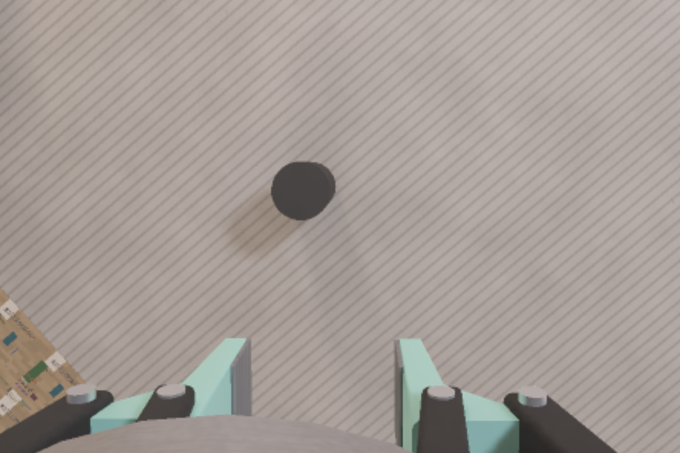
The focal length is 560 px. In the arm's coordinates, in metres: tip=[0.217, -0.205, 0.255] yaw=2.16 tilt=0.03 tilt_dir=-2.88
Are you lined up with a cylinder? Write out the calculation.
Cylinder: at (302, 190)
Spot straight below the gripper: (350, 224)
Offset right in the image ~ -0.032 m
Offset up in the image ~ 0.032 m
Image right, in the arm's axes = (cos(yaw), sin(yaw)) = (cos(2.16), sin(2.16)) = (-0.556, 0.831)
Image up, in the arm's axes = (-sin(yaw), cos(yaw)) = (-0.831, -0.556)
Move = offset right * image right + offset up * image up = -0.032 * (-0.556, 0.831) + 0.032 * (-0.831, -0.556) = (-0.009, -0.044) m
Goal = tip + move = (0.217, -0.205) + (-0.009, -0.044) = (0.208, -0.249) m
Distance to move = sqrt((-0.009)**2 + (-0.044)**2) = 0.045 m
Lined up (within 0.02 m)? 0.045 >= 0.02, so no
